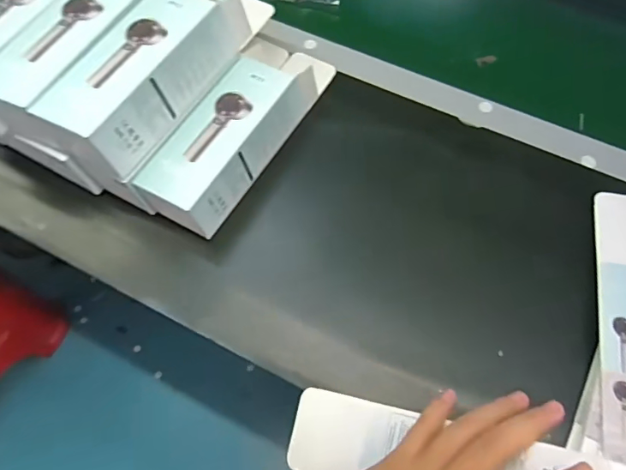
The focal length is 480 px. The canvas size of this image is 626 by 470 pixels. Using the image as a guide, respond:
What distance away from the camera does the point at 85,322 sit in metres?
1.238

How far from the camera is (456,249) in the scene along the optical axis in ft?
1.495

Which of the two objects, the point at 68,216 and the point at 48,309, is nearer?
the point at 68,216

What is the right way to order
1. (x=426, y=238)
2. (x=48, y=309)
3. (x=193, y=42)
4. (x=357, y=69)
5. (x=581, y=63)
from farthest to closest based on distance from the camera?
(x=581, y=63) → (x=48, y=309) → (x=357, y=69) → (x=426, y=238) → (x=193, y=42)

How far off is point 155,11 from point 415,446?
0.392m

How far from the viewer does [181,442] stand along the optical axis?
45.00 inches

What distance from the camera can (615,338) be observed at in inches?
14.33

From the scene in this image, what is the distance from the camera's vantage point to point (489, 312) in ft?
1.417

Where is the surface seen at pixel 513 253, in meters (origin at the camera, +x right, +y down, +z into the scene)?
(0.189, 0.017, 0.430)

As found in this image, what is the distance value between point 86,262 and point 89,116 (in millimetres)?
173

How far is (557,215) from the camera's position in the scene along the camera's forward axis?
420mm

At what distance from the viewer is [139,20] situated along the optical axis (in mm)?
419

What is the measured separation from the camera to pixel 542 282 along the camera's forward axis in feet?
1.348

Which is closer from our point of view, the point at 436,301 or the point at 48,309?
the point at 436,301

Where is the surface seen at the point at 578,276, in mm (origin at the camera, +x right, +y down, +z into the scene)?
(233, 36, 395)

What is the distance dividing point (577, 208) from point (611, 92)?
1.239 meters

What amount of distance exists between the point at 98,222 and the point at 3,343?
778mm

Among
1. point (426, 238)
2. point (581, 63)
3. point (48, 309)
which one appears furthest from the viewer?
point (581, 63)

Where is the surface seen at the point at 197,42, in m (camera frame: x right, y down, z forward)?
(-0.097, -0.168, 0.421)

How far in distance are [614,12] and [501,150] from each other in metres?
1.142

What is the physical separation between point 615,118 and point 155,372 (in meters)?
1.475

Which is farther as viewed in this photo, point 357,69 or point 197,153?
point 357,69

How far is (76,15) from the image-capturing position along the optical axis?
1.400ft
